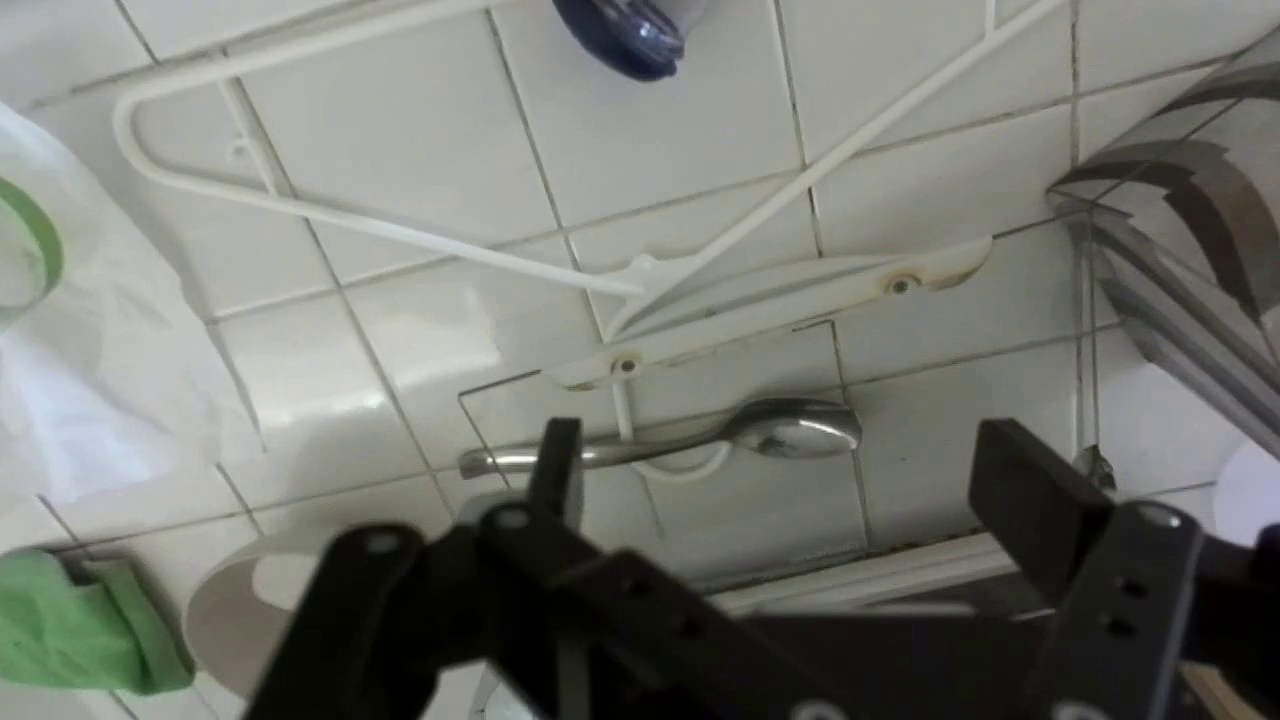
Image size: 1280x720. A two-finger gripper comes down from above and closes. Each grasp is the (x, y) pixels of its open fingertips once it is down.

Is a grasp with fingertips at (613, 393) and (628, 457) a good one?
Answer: No

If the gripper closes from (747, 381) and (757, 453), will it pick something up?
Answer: Yes

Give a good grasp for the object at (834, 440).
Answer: [[718, 384], [744, 456]]

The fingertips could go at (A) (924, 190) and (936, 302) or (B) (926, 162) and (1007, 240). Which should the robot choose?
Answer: A

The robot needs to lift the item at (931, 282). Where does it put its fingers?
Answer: [[873, 225], [923, 296]]

